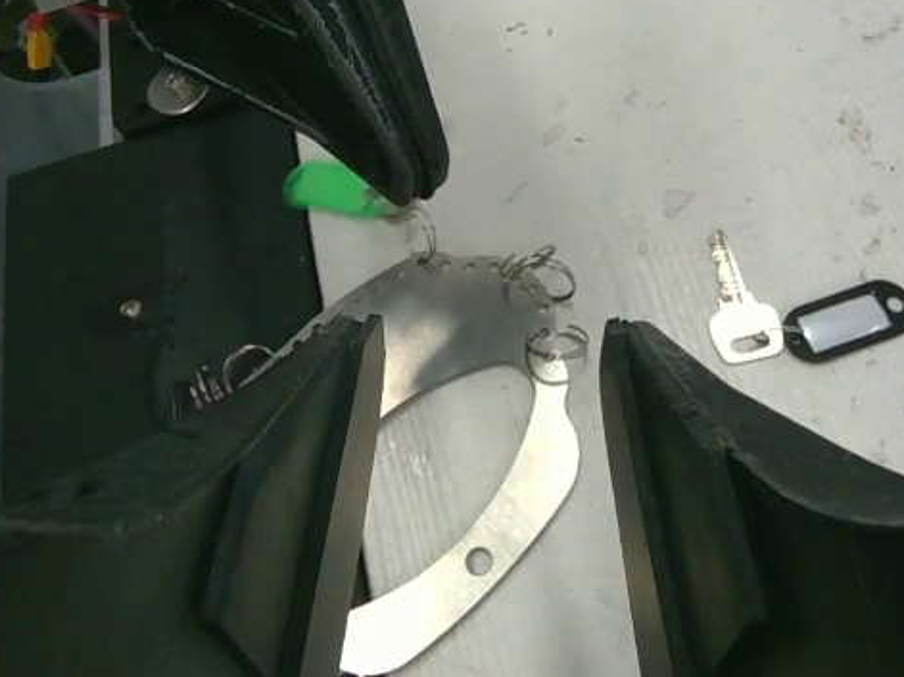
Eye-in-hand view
Would a person facing the camera see the green tag near 323,186 to the left of the silver key near 747,330?
no
If the goal is to get the silver key near 747,330 nearer the photo's vertical midline, should I tap its right or left side?
right
